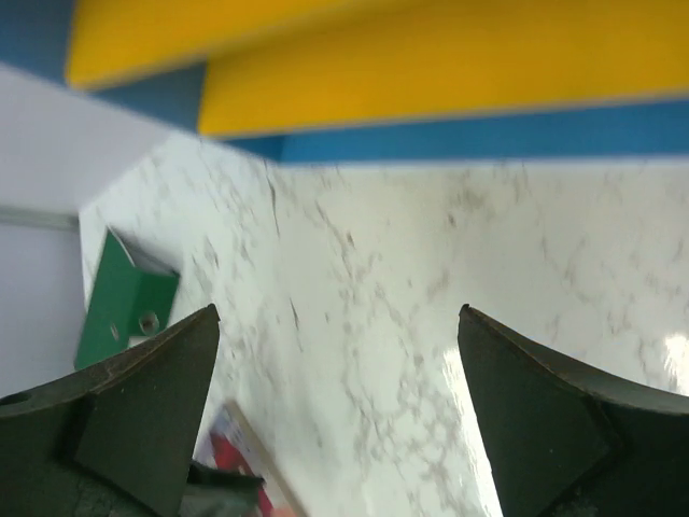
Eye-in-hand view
Is the spot at 603,269 nearer than 580 millimeters to the camera or not?
Answer: Yes.
what depth is the pink-red book at 245,463 at
(Unit: mm) Answer in a sentence.
Answer: From the viewpoint of this photo, the pink-red book at 245,463 is 576 millimeters away.
Camera distance of the binder at 121,312, in mm? Answer in a sentence.
Answer: From the lens, the binder at 121,312 is about 693 millimeters away.
In this photo, does the spot at 38,437 lie less than 100 millimeters from the point the shot was taken from?
Answer: Yes.
Estimate, in the real 3D scene, the distance from the binder at 121,312 to the spot at 221,389. (Unit: mm) Answer in a sentence.
Answer: The Euclidean distance from the binder at 121,312 to the spot at 221,389 measures 223 millimeters.
What's the depth to the spot at 221,389, in mm? Answer in a sentence.
Answer: The spot at 221,389 lies at roughly 629 millimeters from the camera.
I'd like the distance from the camera to the spot at 533,337. (Unit: mm) Answer in a sentence.
Answer: The camera sees the spot at 533,337 at a depth of 384 millimeters.
